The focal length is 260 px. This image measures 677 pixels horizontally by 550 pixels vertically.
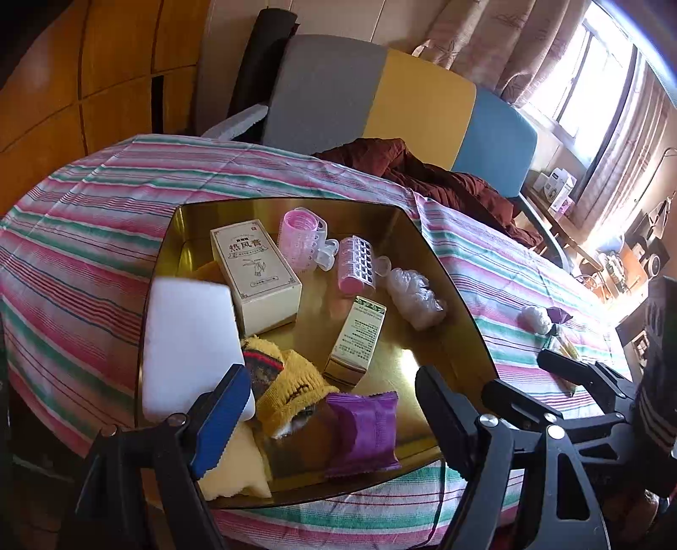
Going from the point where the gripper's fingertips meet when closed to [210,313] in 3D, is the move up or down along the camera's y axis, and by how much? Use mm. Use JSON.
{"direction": "up", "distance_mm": 24}

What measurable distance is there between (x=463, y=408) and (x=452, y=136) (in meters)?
1.052

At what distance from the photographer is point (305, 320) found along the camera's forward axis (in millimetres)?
242

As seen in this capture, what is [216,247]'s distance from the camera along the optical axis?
0.685 feet

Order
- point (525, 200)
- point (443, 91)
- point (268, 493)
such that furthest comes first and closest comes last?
point (525, 200)
point (443, 91)
point (268, 493)

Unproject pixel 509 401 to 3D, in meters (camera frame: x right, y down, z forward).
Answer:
(0.095, 0.057, 0.108)

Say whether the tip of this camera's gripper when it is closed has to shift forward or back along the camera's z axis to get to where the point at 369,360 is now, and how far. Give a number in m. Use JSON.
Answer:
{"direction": "forward", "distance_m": 0.060}

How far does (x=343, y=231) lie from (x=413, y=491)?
297 millimetres

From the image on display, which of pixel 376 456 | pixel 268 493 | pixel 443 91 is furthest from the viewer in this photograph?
pixel 443 91

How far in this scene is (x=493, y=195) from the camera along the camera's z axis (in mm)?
583

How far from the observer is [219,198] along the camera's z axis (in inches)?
13.17

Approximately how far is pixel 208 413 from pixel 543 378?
15.78 inches

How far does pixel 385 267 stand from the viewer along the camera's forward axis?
0.277 meters

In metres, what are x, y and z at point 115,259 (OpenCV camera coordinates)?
(-0.262, -0.043, 0.231)

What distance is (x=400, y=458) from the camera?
0.179 m

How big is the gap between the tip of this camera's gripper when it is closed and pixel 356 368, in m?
0.060

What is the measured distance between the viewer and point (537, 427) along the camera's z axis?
3.26 inches

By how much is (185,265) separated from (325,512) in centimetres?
27.0

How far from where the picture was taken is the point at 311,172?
0.428 m

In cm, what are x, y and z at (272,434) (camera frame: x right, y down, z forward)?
(-3.7, 8.5, 14.1)

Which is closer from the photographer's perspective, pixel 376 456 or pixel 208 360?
pixel 208 360

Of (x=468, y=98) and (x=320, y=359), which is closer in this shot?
(x=320, y=359)

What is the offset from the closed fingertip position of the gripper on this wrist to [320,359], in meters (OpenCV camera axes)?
(-0.011, 0.020, 0.091)

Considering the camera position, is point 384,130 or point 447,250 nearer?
point 447,250

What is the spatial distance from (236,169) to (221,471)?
442 mm

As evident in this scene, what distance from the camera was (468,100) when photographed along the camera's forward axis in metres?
0.686

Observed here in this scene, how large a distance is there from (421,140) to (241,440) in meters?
1.041
